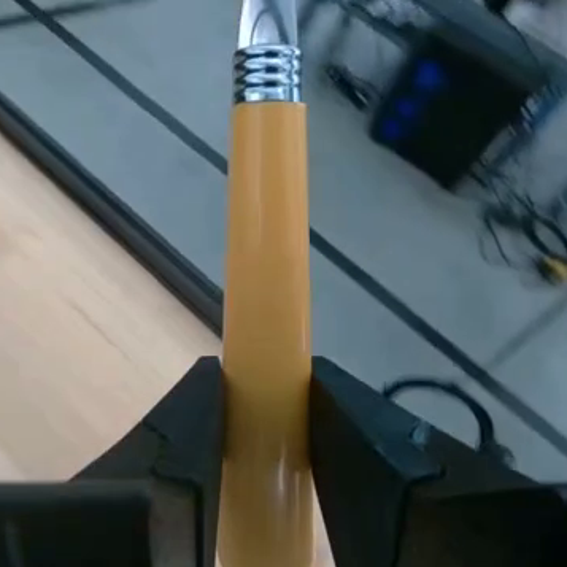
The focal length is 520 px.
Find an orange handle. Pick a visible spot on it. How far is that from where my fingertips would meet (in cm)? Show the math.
Where the fingertips would meet: at (261, 376), depth ≈ 10.9 cm
Orange handle: at (266, 526), depth ≈ 9.1 cm
Forward = object depth − fingertip depth = 9.1 − 10.9 = -1.8 cm
Right of the fingertips ≈ -0.1 cm
Down from the fingertips ≈ 2.4 cm
Distance = √(forward² + right² + down²) = √((-1.8)² + (-0.1)² + 2.4²) = 3.0 cm
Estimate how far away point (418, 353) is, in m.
1.685
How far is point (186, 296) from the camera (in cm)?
38.0
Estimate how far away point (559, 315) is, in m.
2.021
